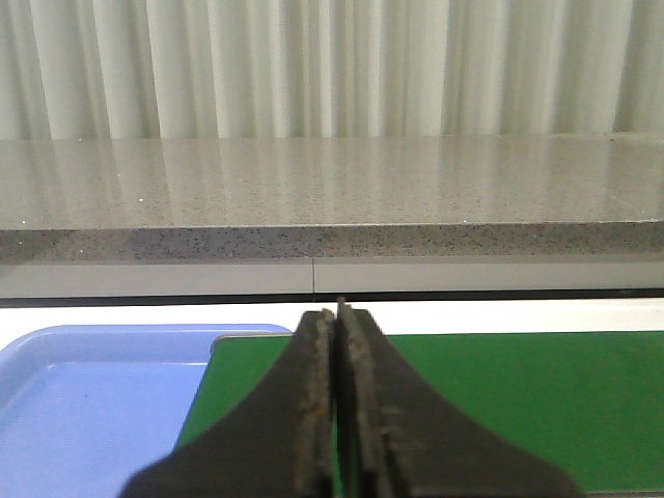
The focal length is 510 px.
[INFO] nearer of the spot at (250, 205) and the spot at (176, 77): spot at (250, 205)
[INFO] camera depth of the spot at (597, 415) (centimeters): 30.5
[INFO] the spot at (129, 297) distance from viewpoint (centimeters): 60.8
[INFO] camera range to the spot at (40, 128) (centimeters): 110.7
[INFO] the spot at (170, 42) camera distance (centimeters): 103.6
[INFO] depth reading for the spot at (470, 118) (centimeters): 106.3
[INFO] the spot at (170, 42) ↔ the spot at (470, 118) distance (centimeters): 63.3
